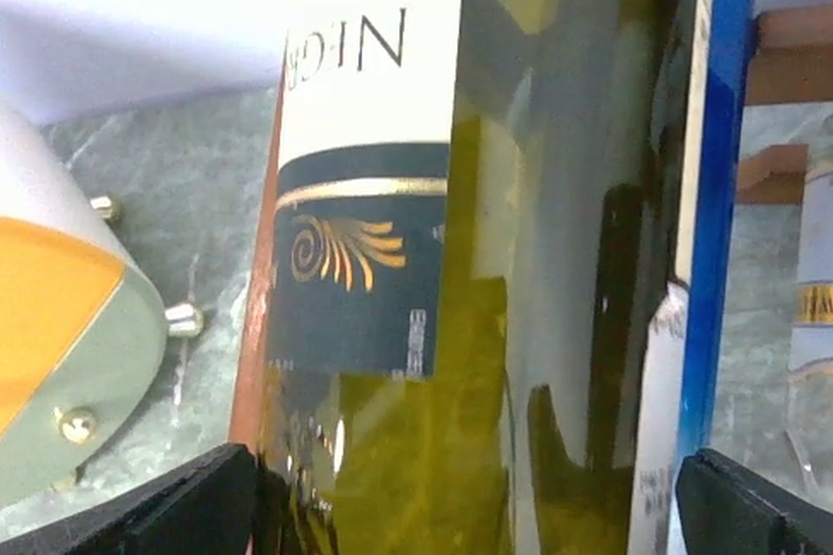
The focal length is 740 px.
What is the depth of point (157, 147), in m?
0.55
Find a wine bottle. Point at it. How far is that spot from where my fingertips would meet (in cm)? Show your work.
Where the fingertips would meet: pixel (465, 467), depth ≈ 14.9 cm
Wine bottle: pixel (463, 518), depth ≈ 10.7 cm
Ahead = object depth - fingertip depth = 10.7 - 14.9 = -4.2 cm
Right of the fingertips ≈ 0.1 cm
Down from the fingertips ≈ 0.2 cm
Distance = sqrt(ahead^2 + right^2 + down^2) = sqrt((-4.2)^2 + 0.1^2 + 0.2^2) = 4.2 cm
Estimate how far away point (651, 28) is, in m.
0.11
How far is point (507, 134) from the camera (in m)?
0.11
